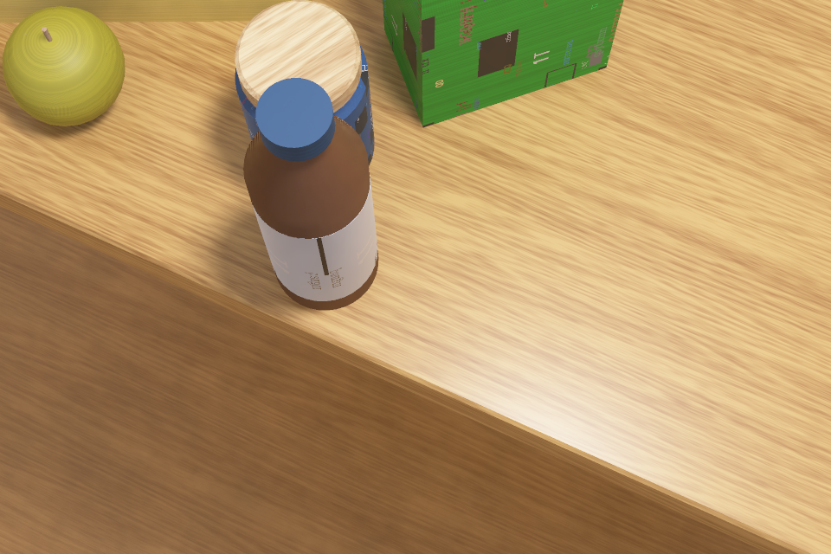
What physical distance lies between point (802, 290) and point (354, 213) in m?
0.243

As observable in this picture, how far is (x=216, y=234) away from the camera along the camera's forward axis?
2.263ft

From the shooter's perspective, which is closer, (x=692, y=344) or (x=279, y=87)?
(x=279, y=87)

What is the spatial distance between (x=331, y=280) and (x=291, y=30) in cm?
11.7

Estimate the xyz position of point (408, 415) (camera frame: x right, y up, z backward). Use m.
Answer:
(-0.008, -0.154, -1.497)

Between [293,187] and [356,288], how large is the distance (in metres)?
0.122

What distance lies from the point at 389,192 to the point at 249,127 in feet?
0.289

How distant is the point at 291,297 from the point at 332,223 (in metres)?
0.113

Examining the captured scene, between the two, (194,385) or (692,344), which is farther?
(194,385)

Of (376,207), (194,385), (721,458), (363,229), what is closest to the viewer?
(363,229)

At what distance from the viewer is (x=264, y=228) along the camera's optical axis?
0.595 meters

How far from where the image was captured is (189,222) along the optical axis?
0.692 m

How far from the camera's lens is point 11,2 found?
71.1 centimetres

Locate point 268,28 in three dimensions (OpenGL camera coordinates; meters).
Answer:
(-0.066, 0.112, -0.611)

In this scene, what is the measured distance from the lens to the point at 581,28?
0.664 m

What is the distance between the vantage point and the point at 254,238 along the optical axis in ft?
2.260

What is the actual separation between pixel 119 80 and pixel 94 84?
1.9 centimetres

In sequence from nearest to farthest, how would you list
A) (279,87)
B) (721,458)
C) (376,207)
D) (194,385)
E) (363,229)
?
(279,87) < (363,229) < (721,458) < (376,207) < (194,385)

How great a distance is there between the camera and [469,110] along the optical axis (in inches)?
27.84

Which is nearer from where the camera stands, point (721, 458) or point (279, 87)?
point (279, 87)

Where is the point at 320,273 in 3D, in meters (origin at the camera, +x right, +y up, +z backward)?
(-0.044, 0.001, -0.623)

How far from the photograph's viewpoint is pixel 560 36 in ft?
2.181

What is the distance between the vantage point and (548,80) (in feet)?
2.317
